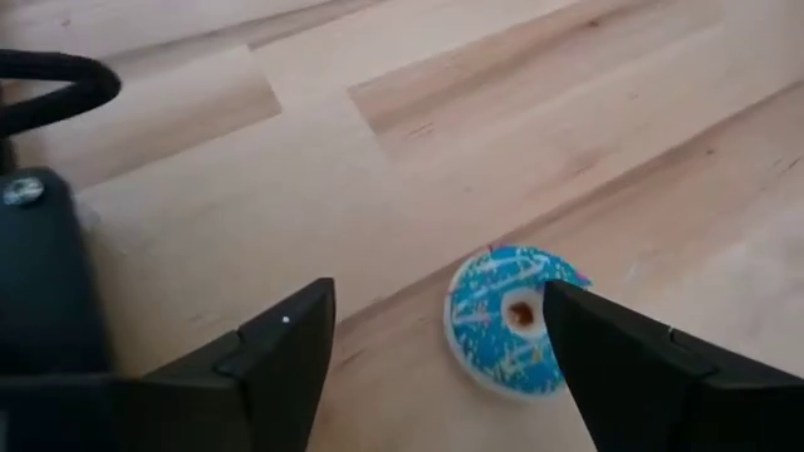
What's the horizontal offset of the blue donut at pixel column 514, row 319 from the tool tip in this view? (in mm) 24 millimeters right
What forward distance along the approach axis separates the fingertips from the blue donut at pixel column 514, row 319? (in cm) 1.4 centimeters
